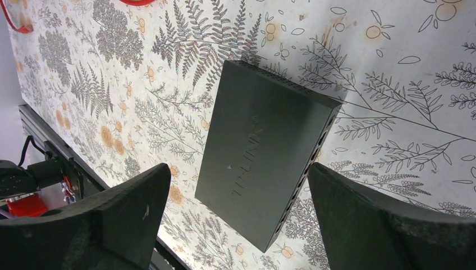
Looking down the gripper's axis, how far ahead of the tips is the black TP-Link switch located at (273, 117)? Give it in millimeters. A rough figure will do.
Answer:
around 54 mm
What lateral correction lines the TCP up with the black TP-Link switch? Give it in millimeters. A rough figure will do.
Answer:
27 mm right
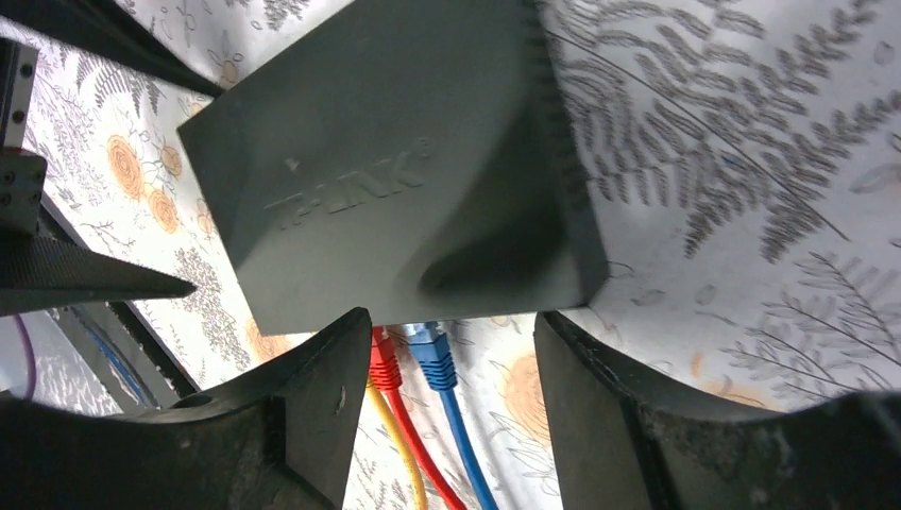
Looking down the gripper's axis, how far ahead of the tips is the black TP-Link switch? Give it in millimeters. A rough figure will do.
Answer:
around 33 mm
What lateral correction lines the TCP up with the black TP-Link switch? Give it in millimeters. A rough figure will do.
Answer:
21 mm left
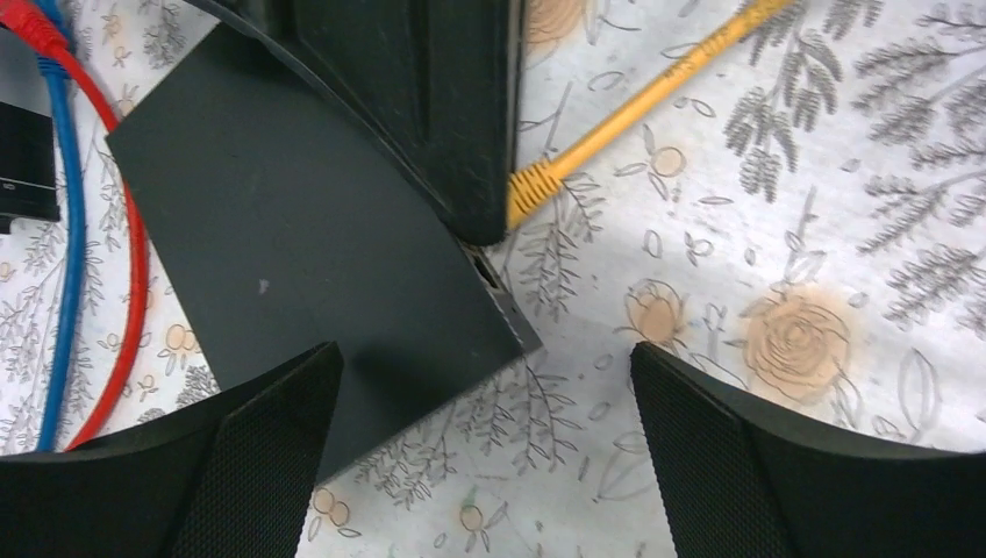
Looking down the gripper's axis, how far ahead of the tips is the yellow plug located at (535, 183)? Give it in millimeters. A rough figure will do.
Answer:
around 45 mm
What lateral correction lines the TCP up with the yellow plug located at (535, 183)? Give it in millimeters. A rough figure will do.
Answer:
15 mm right
